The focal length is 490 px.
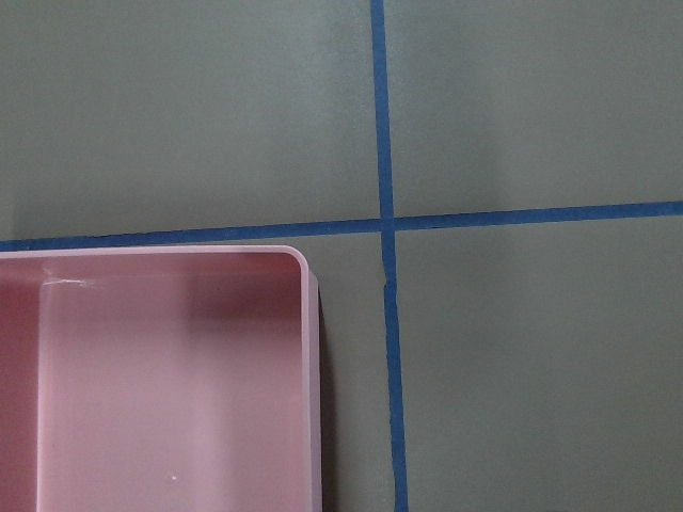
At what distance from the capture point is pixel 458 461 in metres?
0.362

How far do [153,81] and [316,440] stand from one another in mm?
306

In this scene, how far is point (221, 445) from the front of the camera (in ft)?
1.231

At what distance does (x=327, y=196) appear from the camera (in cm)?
38.3

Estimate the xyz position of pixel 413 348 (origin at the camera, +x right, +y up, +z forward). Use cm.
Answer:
(5.3, -7.1, 37.0)

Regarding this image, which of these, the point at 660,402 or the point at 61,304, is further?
the point at 61,304

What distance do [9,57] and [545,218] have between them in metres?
0.458

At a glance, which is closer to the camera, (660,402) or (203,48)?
(660,402)

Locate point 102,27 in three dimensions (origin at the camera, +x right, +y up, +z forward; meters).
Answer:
(-0.199, 0.189, 0.408)

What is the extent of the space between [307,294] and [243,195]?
0.471ft

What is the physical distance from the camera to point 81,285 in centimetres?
39.2

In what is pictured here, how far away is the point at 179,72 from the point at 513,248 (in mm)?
298

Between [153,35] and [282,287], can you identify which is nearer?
[282,287]

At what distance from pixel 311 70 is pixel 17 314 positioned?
0.964 ft

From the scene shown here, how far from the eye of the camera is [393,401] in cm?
36.9

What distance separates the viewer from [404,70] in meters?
0.385

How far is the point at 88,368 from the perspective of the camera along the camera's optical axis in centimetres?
38.8

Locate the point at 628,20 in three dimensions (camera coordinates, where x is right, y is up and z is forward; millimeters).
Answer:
(217, 178, 373)

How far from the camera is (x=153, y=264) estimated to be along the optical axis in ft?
1.098

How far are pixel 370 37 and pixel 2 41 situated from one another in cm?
31.2

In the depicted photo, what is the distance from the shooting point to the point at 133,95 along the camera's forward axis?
402 mm
